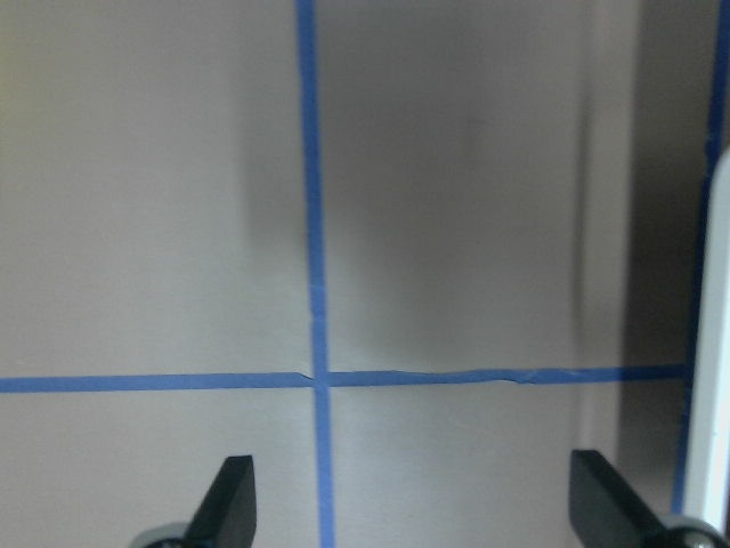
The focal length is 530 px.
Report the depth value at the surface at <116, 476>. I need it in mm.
Looks like 337 millimeters.
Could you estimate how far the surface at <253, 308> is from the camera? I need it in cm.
32.0 centimeters from the camera.
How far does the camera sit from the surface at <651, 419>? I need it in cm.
Maybe 35.2 centimeters.
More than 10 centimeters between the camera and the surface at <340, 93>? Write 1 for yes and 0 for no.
1
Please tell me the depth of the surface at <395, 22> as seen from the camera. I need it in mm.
Its depth is about 293 millimeters.
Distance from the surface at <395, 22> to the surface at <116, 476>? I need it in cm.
Around 32.4 centimeters, point to point.
